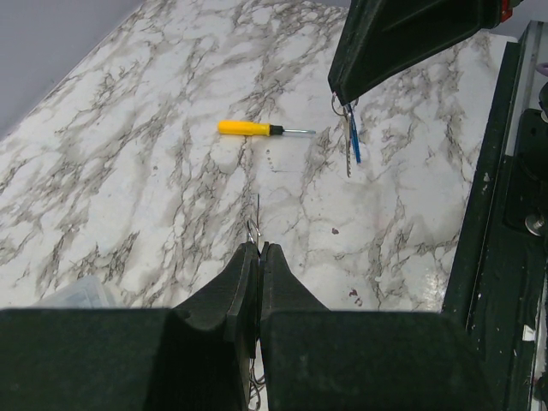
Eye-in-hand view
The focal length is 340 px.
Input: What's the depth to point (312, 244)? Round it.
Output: Estimated at 41 cm.
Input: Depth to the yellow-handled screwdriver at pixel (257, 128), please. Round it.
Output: Close to 49 cm.
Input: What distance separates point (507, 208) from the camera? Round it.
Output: Estimated at 41 cm.
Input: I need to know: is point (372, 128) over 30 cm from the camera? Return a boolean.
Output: True
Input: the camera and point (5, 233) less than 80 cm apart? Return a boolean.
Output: True
